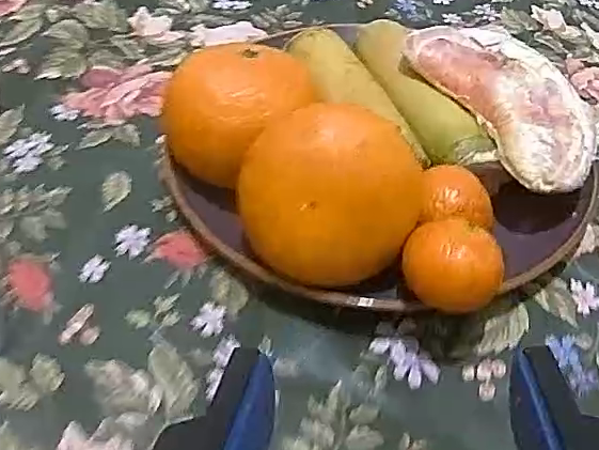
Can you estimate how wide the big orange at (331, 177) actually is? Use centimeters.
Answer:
About 6.1cm across.
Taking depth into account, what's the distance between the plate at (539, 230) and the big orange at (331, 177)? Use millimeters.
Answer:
It comes to 104mm.
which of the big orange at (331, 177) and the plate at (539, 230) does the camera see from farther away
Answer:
My answer is the plate.
